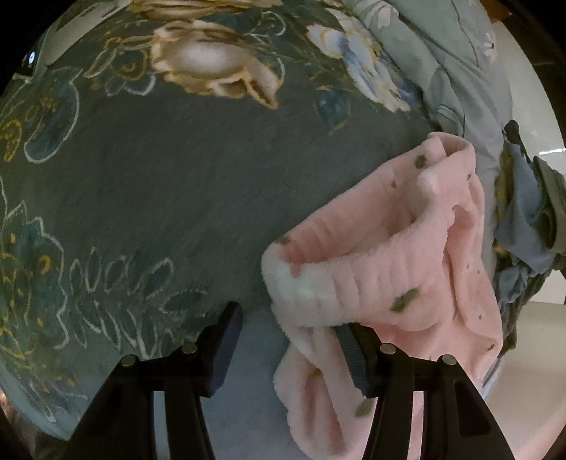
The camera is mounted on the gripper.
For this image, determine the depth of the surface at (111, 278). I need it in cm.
Roughly 8.7 centimetres.

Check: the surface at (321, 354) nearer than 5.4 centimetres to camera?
no

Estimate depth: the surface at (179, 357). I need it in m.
That's 0.069 metres.

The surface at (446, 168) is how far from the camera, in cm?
Depth: 13.6 centimetres.

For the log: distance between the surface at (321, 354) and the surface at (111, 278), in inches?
Looks like 4.8 inches.

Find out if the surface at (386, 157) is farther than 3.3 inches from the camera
yes

